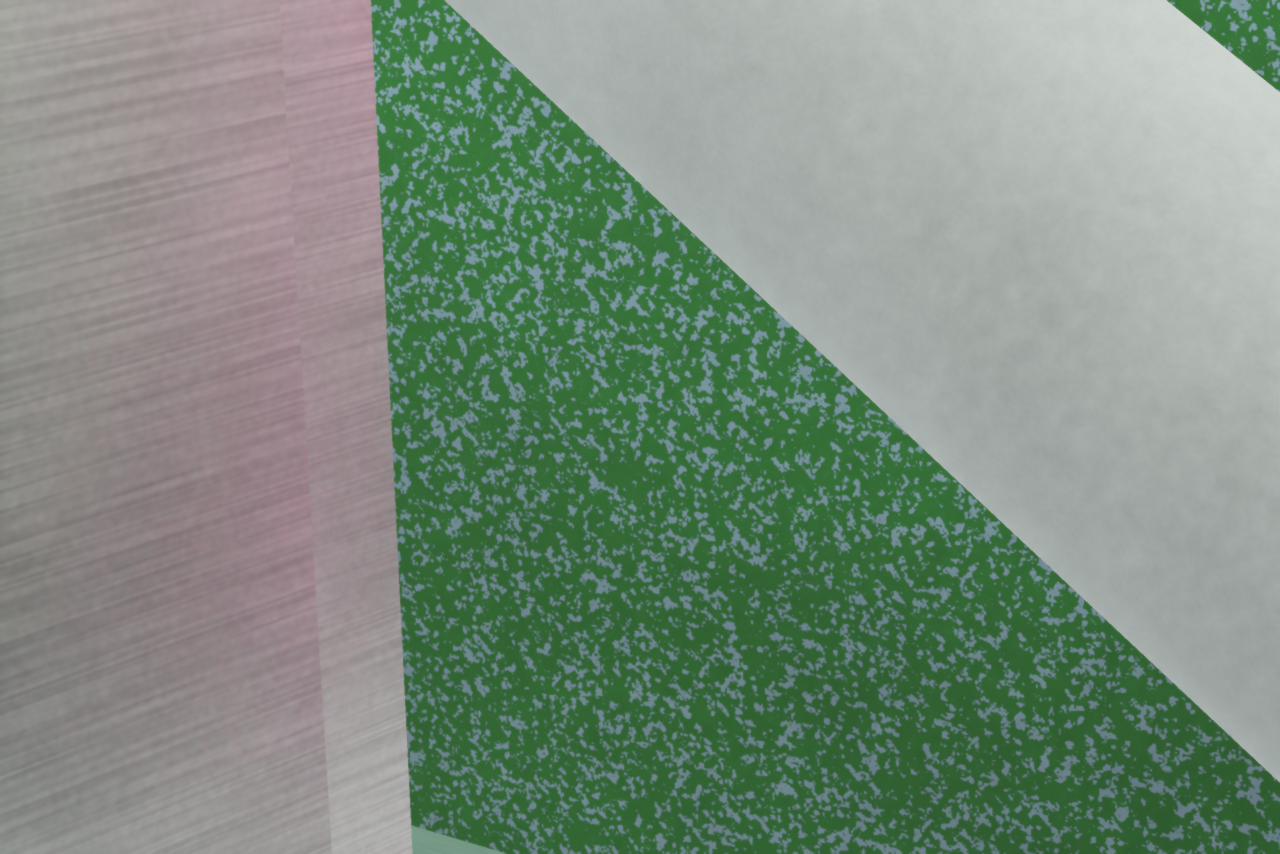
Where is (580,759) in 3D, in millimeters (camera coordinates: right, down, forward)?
(-17, 96, 773)

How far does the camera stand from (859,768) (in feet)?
2.37

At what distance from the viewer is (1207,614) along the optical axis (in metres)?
0.31

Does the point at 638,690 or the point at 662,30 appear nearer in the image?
the point at 662,30

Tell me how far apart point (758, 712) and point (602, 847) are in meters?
0.08

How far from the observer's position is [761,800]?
0.74 meters

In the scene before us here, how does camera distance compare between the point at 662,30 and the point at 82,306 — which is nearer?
the point at 82,306

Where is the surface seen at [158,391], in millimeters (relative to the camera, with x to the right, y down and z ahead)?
(-40, -3, 224)

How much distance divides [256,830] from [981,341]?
116mm

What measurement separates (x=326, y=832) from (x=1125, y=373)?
11.2 cm

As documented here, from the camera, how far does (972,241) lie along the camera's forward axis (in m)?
0.32

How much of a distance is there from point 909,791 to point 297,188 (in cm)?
50.0

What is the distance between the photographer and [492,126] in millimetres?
717

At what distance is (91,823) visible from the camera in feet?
0.76

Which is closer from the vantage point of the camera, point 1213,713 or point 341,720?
point 341,720

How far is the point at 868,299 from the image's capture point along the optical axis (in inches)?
12.95

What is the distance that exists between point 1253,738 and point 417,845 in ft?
1.00

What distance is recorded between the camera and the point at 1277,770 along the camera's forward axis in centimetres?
31.9

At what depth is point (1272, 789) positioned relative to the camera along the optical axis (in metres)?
0.66

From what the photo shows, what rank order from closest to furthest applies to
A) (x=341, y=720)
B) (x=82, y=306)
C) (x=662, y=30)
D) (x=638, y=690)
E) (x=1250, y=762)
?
(x=82, y=306), (x=341, y=720), (x=662, y=30), (x=1250, y=762), (x=638, y=690)

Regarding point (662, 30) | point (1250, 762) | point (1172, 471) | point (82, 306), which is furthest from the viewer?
point (1250, 762)

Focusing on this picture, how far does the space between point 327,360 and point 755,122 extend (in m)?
0.10

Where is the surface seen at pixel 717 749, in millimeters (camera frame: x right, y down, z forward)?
(22, 90, 746)
